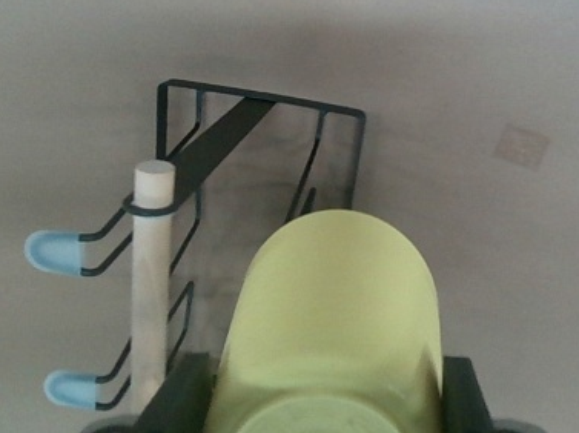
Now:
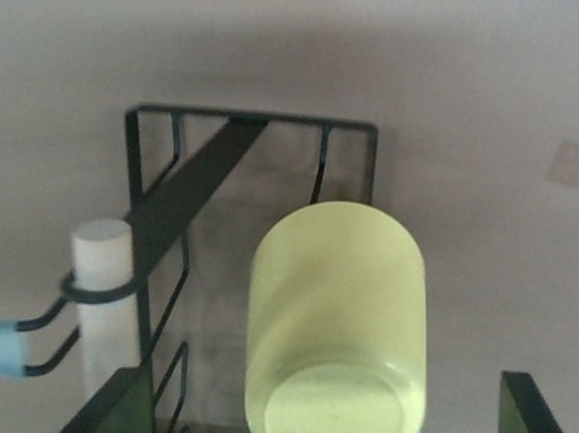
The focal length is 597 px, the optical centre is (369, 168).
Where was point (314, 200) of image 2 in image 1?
[307, 170]
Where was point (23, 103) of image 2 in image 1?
[68, 77]
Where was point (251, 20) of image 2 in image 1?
[255, 15]
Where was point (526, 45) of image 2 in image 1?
[479, 42]
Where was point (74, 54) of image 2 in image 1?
[111, 38]
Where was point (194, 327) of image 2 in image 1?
[199, 271]
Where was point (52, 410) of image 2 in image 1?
[81, 338]
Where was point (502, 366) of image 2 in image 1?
[459, 314]
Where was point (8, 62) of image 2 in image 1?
[57, 43]
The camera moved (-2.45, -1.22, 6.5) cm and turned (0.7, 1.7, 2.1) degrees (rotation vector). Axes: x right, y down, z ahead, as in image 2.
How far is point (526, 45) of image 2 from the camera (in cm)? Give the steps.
Match in image 1: (479, 42)
Lens distortion: small
Corrected for the turn = (479, 42) rotated by (-0.7, -1.7, -2.1) degrees = (456, 47)
Shift in x = 456 - 526 = -70 px
Pixels from centre = 456 - 369 = 87 px
Depth = (focal length * move right - pixels from centre * move ahead) / shift = (597 * (-2.45) - 87 * 6.5) / (-70) = (-1462.65 - 565.5) / (-70) = -2028.15 / (-70) = 29.0 cm
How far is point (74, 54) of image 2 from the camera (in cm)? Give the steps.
Match in image 1: (111, 38)
Lens distortion: small
Corrected for the turn = (111, 38) rotated by (-0.7, -1.7, -2.1) degrees = (86, 54)
Shift in x = 86 - 74 = 12 px
Pixels from centre = 86 - 369 = -283 px
Depth = (focal length * move right - pixels from centre * move ahead) / shift = (597 * (-2.45) - (-283) * 6.5) / 12 = (-1462.65 - (-1839.5)) / 12 = 376.85 / 12 = 31.4 cm
